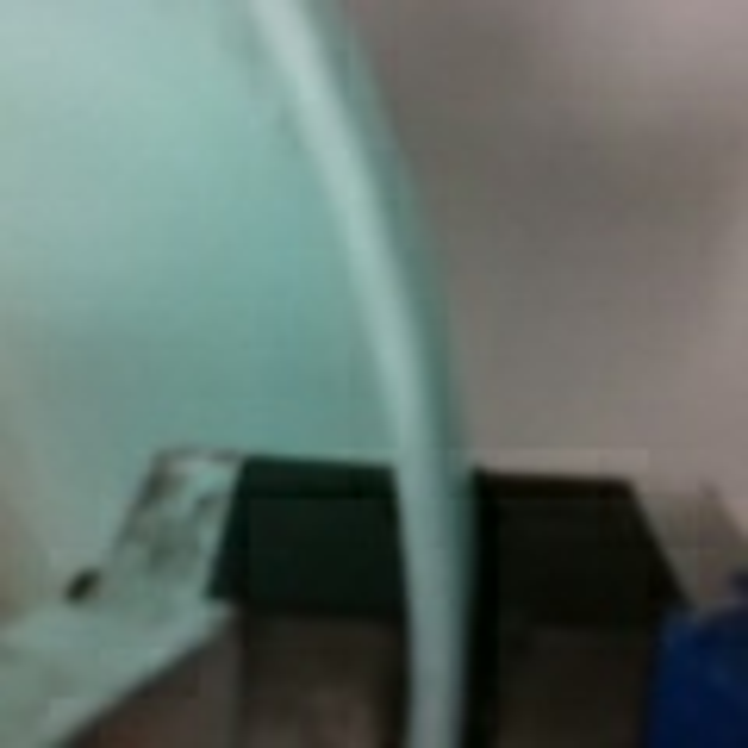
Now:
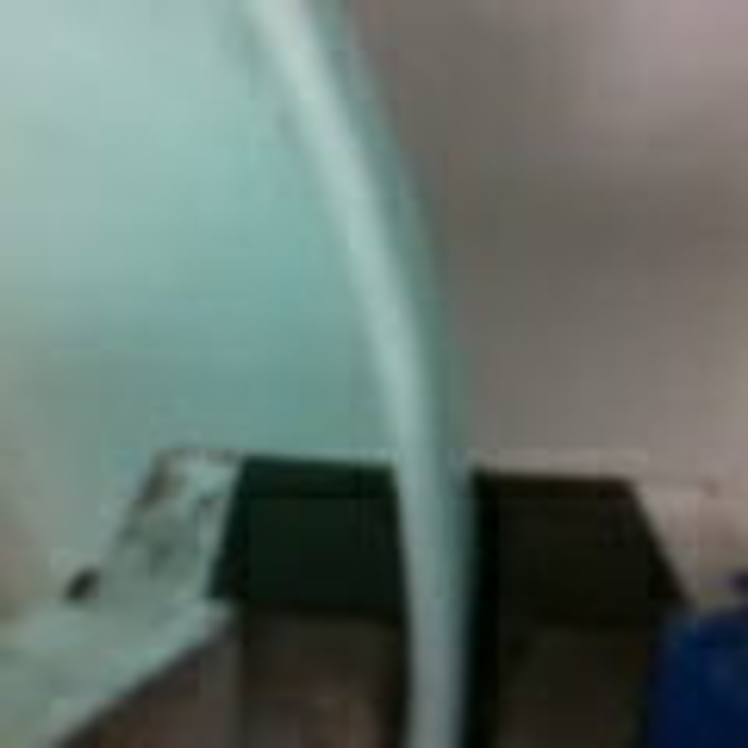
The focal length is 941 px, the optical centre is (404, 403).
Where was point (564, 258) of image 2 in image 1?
[666, 292]
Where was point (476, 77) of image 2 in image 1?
[594, 130]
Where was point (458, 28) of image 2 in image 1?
[579, 85]
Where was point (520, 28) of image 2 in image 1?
[635, 86]
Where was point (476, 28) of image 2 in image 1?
[596, 86]
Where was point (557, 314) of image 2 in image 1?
[658, 343]
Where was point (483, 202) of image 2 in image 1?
[594, 241]
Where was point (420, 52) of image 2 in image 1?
[544, 107]
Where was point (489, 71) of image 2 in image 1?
[605, 124]
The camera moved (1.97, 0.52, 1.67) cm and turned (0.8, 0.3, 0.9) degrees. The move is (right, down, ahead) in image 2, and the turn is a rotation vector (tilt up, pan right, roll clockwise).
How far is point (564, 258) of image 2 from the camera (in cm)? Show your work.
Same point in image 1: (666, 292)
Lens distortion: small
Without the rotation = (666, 292) rotated by (-0.8, -0.3, -0.9) degrees = (659, 301)
Parallax in x = 659 - 564 = 95 px
Pixels from centre = 659 - 404 = 255 px
Depth = (focal length * move right - pixels from centre * move ahead) / parallax = (941 * 1.97 - 255 * 1.67) / 95 = (1853.77 - 425.85) / 95 = 1427.92 / 95 = 15.0 cm
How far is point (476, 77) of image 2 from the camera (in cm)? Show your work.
Same point in image 1: (594, 130)
Lens distortion: small
Without the rotation = (594, 130) rotated by (-0.8, -0.3, -0.9) degrees = (584, 142)
Parallax in x = 584 - 476 = 108 px
Pixels from centre = 584 - 404 = 180 px
Depth = (focal length * move right - pixels from centre * move ahead) / parallax = (941 * 1.97 - 180 * 1.67) / 108 = (1853.77 - 300.6) / 108 = 1553.17 / 108 = 14.4 cm
